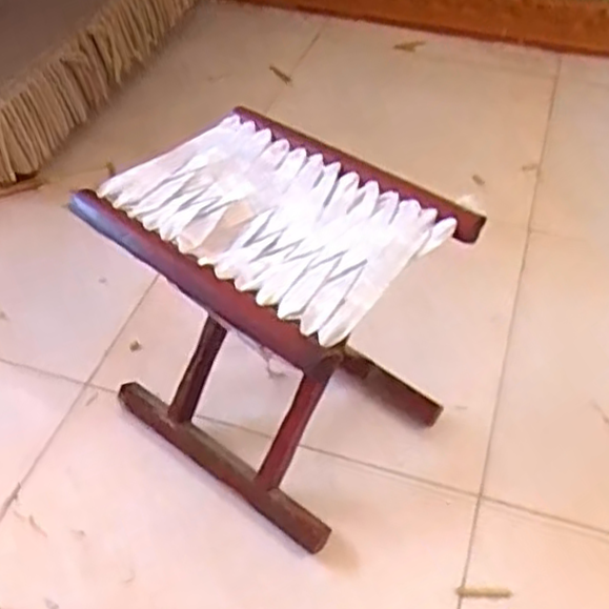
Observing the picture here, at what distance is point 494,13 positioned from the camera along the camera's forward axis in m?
1.385

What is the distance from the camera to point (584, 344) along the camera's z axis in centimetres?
98.3

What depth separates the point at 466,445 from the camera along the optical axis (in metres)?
0.887

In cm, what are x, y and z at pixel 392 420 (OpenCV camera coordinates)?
(10.5, 13.8, 91.5)

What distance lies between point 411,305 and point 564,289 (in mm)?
207

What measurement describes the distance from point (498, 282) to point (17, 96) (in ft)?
2.395

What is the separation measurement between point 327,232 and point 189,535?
36.5cm

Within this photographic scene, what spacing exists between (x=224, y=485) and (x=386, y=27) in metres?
0.963

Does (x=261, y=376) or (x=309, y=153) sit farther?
(x=261, y=376)

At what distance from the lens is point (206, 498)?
2.748 ft

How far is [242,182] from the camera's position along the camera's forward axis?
74.7 cm

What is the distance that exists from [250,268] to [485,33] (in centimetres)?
95.2

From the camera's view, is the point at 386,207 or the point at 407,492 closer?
the point at 386,207

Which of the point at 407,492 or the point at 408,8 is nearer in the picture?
the point at 407,492

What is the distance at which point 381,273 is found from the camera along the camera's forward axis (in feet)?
2.169

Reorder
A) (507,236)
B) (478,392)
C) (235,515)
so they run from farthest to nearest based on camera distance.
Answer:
(507,236) → (478,392) → (235,515)

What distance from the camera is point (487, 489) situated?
84.8cm

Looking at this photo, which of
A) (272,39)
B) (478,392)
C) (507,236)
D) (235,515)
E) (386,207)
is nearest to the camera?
(386,207)

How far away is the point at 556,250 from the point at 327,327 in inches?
23.49

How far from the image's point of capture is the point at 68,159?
1228 millimetres

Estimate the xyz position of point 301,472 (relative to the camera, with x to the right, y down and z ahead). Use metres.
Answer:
(-0.004, 0.189, 0.857)

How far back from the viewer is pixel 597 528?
81.5 cm

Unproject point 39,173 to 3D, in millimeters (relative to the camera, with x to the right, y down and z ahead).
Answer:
(-413, -205, 1189)
